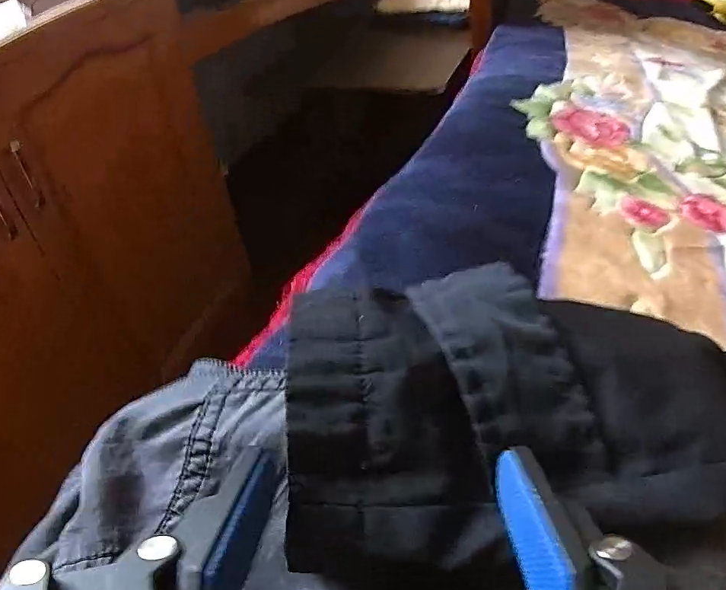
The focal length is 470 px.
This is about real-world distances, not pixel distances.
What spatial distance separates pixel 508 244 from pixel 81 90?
1.856 ft

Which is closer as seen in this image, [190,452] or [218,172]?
[190,452]

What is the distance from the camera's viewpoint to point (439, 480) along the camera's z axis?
0.357 feet

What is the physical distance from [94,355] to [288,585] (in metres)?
0.622

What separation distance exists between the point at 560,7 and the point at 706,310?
1.081 m

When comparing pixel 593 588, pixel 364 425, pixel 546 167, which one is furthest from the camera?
pixel 546 167

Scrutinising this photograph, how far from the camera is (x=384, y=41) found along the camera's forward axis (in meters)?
1.014

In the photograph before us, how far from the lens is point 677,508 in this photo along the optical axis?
0.100 meters

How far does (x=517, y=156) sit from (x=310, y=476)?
39.2 centimetres

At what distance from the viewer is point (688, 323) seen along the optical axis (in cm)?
25.2

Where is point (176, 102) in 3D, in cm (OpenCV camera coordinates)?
(-30.4, -31.8, 68.1)

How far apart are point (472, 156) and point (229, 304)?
0.635 m

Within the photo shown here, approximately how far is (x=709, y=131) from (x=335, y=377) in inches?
25.06

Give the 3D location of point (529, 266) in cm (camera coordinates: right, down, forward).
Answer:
(11.1, -2.0, 30.4)

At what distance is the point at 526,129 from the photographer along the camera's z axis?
1.528ft

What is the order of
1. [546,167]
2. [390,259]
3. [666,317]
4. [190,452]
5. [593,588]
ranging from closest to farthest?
[593,588] < [190,452] < [666,317] < [390,259] < [546,167]

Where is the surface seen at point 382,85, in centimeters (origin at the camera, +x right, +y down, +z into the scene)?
(3.3, -39.7, 83.0)

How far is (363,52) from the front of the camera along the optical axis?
98.1 centimetres

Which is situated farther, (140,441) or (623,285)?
(623,285)

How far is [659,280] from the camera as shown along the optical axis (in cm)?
28.3

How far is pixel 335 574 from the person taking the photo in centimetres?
10.7

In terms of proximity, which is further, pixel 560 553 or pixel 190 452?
pixel 190 452

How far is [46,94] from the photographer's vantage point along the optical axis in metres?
0.452
